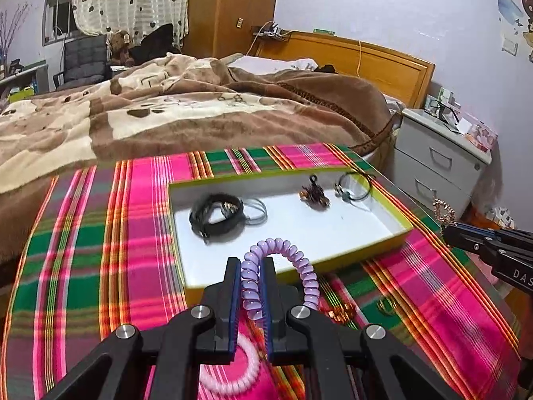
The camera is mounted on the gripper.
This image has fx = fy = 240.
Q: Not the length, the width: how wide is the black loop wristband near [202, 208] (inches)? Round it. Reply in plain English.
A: Around 3 inches, I'd say.
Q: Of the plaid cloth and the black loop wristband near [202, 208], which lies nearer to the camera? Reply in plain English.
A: The plaid cloth sits closer.
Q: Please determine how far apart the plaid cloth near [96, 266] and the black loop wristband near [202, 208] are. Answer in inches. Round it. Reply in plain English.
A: Around 5 inches, point to point.
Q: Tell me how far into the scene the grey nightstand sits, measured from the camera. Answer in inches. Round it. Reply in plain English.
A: The depth is 28 inches.
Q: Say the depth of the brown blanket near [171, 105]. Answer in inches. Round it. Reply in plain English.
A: That's 31 inches.
